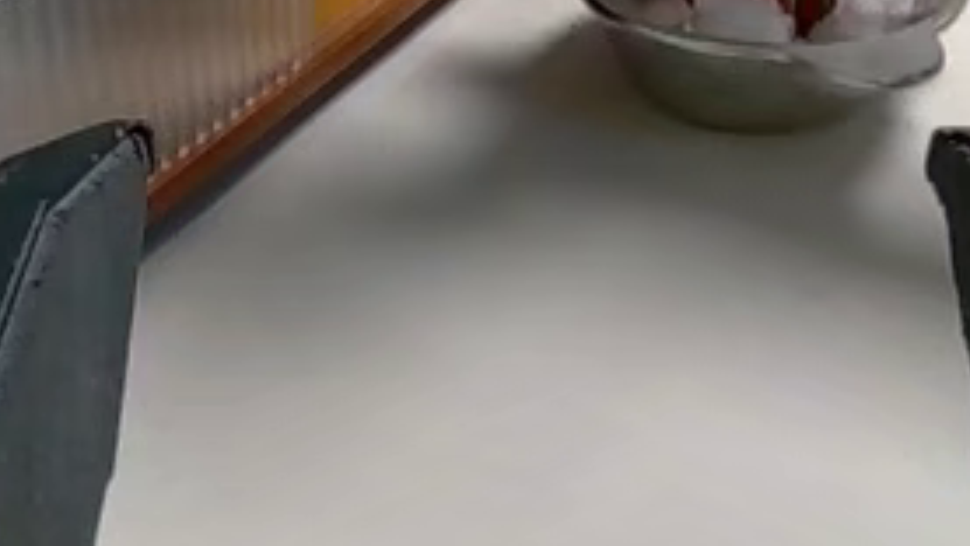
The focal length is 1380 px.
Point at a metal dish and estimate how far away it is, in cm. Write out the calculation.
Location: (716, 82)
Opposite edges: (606, 29), (936, 70)
Span in pixels = sqrt((936 - 606)**2 + (70 - 29)**2) = 333 px
True span ~ 9.7 cm
Distance = focal length * true span / span in pixels = 1380 * 9.7 / 333 = 40.2 cm
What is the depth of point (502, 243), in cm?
36.0
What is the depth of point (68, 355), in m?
0.085
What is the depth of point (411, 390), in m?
0.307
